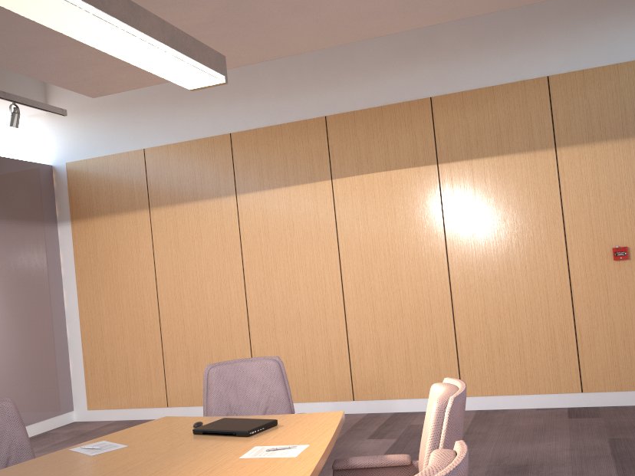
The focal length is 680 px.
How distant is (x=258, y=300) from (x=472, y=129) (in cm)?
278

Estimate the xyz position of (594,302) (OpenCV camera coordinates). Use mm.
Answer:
(2498, 580, 6084)

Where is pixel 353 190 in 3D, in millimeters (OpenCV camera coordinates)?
(360, -479, 6869)

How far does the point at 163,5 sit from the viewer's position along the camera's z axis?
13.4 feet

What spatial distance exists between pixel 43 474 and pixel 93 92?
3.75 m

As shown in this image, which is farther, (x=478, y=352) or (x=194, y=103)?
(x=194, y=103)

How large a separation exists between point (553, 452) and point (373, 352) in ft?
7.54

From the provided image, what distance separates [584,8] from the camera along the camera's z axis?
20.3ft

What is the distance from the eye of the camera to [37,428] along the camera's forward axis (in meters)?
7.41

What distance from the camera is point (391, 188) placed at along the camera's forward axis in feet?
22.1

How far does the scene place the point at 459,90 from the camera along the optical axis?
6541mm

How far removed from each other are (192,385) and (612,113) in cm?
504

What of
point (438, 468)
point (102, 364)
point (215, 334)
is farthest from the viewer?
point (102, 364)

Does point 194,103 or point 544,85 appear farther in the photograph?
point 194,103

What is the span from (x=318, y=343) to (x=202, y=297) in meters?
1.41

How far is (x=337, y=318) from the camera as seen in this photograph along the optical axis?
689 cm

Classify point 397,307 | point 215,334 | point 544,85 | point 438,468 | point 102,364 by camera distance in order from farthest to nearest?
1. point 102,364
2. point 215,334
3. point 397,307
4. point 544,85
5. point 438,468

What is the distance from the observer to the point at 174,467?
2.53 meters

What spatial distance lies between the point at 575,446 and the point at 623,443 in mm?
337

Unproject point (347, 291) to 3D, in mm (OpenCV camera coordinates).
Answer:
(299, 544, 6867)

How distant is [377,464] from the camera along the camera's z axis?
111 inches

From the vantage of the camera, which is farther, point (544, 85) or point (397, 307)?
point (397, 307)

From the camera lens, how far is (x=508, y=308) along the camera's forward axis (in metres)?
6.33
